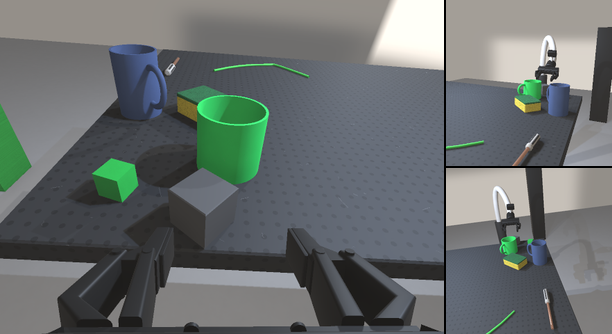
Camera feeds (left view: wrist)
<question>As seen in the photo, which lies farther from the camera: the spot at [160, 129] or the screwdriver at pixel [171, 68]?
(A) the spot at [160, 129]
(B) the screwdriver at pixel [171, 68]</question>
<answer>B</answer>
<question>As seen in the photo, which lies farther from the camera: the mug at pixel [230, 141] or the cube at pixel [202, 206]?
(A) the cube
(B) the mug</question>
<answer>B</answer>
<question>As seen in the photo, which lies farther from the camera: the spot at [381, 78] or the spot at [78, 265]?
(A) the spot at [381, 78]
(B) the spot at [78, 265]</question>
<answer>B</answer>
